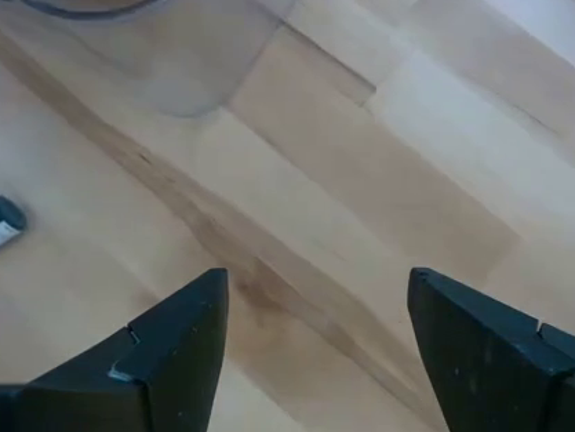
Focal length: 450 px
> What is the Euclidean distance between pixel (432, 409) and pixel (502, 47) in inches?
7.2 in
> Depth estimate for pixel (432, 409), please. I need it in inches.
7.9 in
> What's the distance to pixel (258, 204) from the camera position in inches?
8.5 in
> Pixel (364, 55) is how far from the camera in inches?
9.0 in
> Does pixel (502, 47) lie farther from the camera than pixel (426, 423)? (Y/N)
Y
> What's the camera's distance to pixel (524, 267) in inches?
8.3 in
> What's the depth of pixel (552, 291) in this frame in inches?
8.2 in
